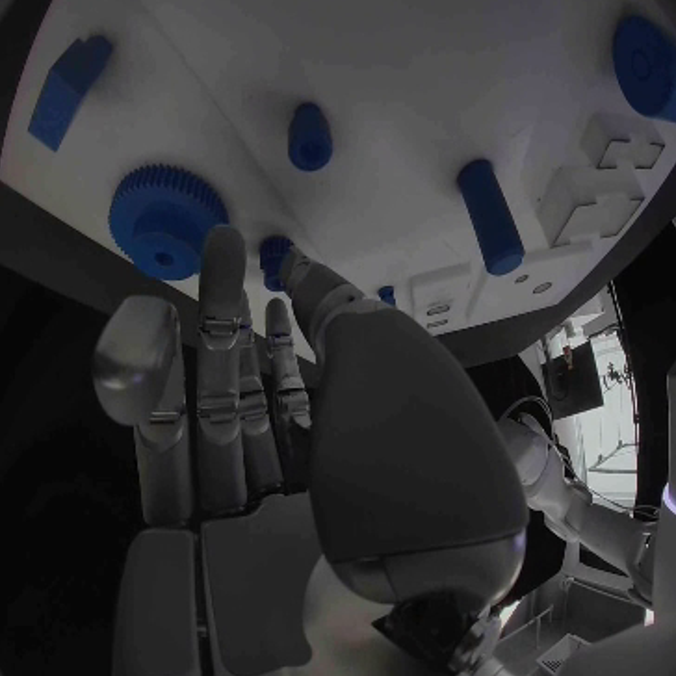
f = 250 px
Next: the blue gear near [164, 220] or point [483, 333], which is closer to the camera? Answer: The blue gear near [164, 220].
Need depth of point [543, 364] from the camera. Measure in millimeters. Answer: 1417 mm.
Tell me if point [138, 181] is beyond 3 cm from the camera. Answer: Yes.
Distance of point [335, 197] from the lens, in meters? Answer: 0.103 m.
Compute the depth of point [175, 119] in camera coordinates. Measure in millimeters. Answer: 64 mm.
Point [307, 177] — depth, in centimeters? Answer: 9.0 cm.
